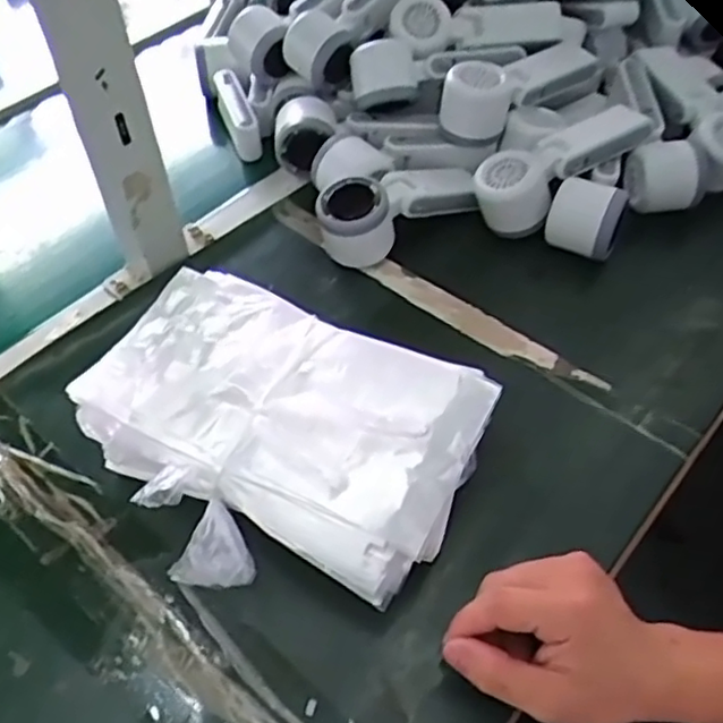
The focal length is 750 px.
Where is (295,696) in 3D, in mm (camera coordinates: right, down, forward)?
(-37, 184, 414)

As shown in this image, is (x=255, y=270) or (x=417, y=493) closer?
(x=417, y=493)

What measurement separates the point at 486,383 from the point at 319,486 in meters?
0.13

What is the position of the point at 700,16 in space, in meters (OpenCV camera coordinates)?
(0.343, -0.349, 0.759)

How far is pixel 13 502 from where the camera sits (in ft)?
1.62

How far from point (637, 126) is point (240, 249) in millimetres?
358

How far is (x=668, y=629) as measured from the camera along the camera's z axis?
42.6cm

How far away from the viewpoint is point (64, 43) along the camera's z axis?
1.540ft

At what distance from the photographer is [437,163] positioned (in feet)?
2.25

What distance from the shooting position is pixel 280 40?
2.376 feet

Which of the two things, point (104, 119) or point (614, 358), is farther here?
point (614, 358)

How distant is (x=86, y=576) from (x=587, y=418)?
35.8 cm

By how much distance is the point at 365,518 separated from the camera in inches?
16.91

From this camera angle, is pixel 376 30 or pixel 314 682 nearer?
pixel 314 682

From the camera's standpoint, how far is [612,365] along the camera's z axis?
55.9 centimetres

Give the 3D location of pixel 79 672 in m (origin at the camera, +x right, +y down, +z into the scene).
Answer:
(-0.160, 0.176, 0.426)

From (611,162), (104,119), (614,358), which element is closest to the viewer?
(104,119)

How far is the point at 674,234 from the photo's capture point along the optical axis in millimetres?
653

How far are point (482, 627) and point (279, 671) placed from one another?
0.391 feet

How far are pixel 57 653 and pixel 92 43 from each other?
37.0cm

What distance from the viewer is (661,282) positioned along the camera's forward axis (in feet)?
2.08

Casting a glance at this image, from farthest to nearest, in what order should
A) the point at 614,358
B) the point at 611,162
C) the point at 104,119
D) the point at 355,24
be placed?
the point at 355,24
the point at 611,162
the point at 614,358
the point at 104,119

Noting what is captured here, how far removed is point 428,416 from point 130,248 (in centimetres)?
30.0
